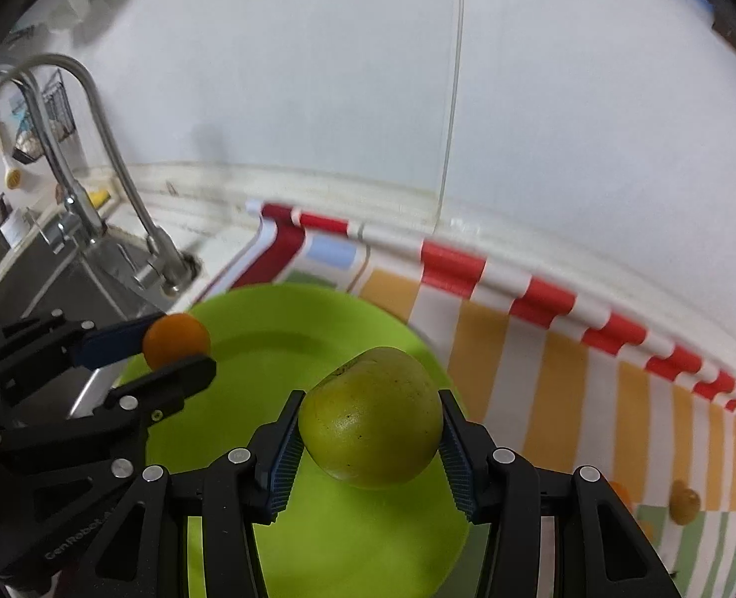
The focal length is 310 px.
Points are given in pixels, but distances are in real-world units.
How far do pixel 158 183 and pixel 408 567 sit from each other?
443 millimetres

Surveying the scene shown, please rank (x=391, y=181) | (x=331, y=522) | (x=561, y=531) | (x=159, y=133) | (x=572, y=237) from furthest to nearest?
(x=159, y=133) → (x=391, y=181) → (x=572, y=237) → (x=331, y=522) → (x=561, y=531)

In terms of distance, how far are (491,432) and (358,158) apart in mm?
196

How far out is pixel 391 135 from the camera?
175mm

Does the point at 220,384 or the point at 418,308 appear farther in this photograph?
the point at 418,308

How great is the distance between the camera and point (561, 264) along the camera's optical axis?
0.588 ft

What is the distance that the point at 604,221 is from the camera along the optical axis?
14.4 cm

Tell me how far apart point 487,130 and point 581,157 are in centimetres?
5.7

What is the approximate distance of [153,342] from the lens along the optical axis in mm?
116

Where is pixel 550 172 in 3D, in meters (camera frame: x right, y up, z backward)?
(0.105, 0.075, -0.145)

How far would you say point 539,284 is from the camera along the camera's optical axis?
6.87 inches

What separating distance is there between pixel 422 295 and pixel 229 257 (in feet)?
0.568

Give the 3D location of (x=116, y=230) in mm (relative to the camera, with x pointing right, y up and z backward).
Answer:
(-366, 105, -328)

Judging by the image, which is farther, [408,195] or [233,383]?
[408,195]

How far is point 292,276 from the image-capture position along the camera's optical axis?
9.29 inches

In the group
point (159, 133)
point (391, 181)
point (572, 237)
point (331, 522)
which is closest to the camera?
point (331, 522)

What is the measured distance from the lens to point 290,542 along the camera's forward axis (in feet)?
0.368

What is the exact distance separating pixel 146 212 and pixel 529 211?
29.0 centimetres

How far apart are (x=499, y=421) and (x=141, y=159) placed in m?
0.490

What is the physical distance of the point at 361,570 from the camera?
0.328 ft

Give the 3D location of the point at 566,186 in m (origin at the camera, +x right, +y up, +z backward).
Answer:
(0.116, 0.068, -0.145)

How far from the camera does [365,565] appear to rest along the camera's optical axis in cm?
10.2

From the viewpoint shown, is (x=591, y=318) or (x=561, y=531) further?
(x=591, y=318)
